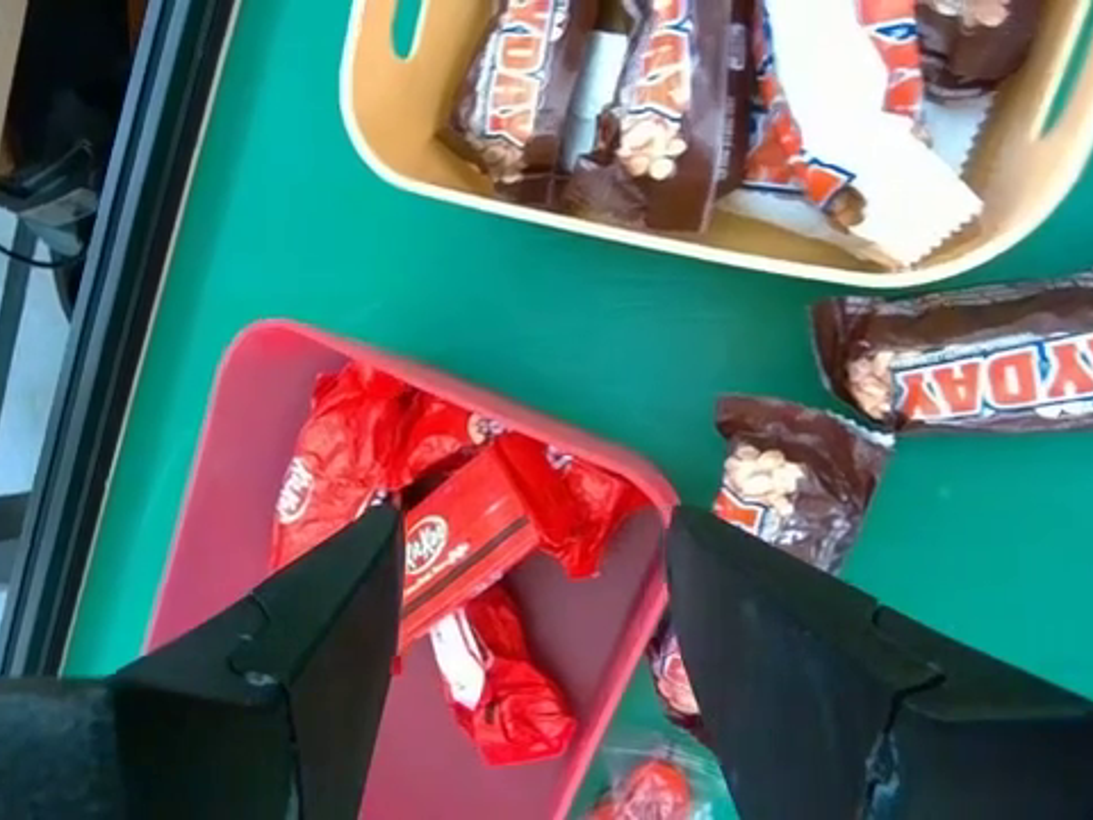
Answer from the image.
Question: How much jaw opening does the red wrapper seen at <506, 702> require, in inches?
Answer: 1.1 in

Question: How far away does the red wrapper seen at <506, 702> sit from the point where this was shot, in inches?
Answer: 8.7 in

